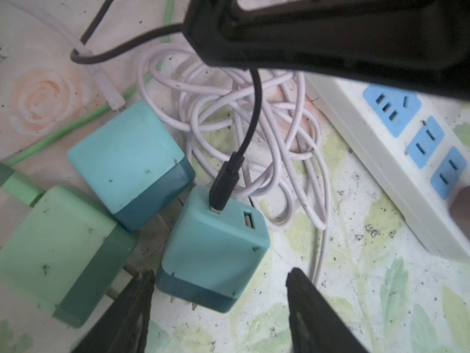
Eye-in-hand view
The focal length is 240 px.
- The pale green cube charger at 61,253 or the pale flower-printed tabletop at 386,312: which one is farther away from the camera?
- The pale flower-printed tabletop.
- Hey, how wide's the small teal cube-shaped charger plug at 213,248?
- 4.1 cm.
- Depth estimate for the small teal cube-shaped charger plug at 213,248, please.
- 10.4 cm.
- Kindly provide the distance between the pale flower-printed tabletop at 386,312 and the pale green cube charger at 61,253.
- 19.9 cm.
